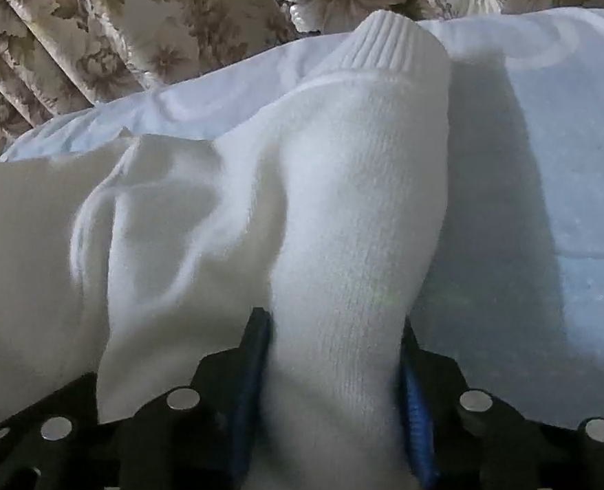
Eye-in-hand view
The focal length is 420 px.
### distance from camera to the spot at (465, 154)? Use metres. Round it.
roughly 0.17 m

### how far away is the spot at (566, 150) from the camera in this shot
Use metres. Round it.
roughly 0.15 m

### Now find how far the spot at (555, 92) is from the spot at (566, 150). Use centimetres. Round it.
roughly 4 cm

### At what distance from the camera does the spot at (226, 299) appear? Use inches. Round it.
roughly 5 in

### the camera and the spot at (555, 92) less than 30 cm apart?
yes

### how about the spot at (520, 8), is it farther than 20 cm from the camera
yes

